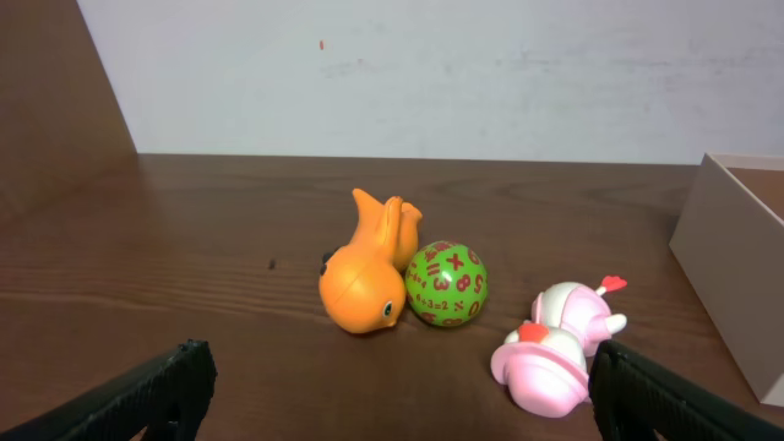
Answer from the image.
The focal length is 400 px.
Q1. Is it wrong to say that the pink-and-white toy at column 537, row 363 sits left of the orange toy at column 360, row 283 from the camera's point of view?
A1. yes

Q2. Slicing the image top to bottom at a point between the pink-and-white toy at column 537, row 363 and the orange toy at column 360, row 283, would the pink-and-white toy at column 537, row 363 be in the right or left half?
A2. right

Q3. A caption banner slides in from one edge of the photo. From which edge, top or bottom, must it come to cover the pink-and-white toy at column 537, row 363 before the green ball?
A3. bottom

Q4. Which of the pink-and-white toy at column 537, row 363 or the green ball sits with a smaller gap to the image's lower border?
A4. the pink-and-white toy

